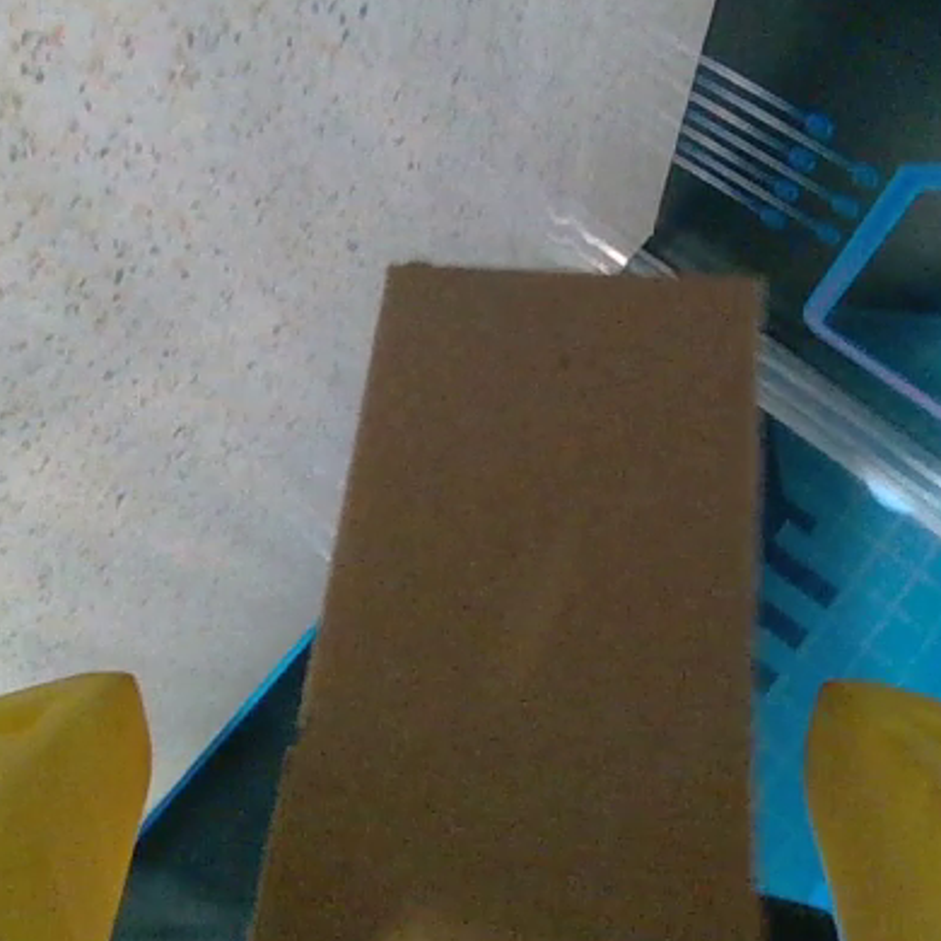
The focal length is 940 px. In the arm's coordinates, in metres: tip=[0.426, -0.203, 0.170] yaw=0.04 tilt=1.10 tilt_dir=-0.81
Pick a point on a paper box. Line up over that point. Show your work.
Paper box: at (536, 626)
Spot straight below the gripper: left of the image
Offset right in the image: about 0.010 m
Offset up in the image: about 0.010 m
Image right, in the arm's axes = (cos(yaw), sin(yaw)) = (cos(0.04), sin(0.04)) = (0.999, 0.040)
Image up, in the arm's axes = (-sin(yaw), cos(yaw)) = (-0.040, 0.999)
Move = offset right * image right + offset up * image up = 0.010 * (0.999, 0.040) + 0.010 * (-0.040, 0.999) = (0.010, 0.010) m
Goal = tip + move = (0.426, -0.203) + (0.010, 0.010) = (0.436, -0.193) m
Length of the move = sqrt(0.010^2 + 0.010^2) = 0.014 m
Lined up before the move (within 0.02 m)? 0.014 < 0.02, so yes
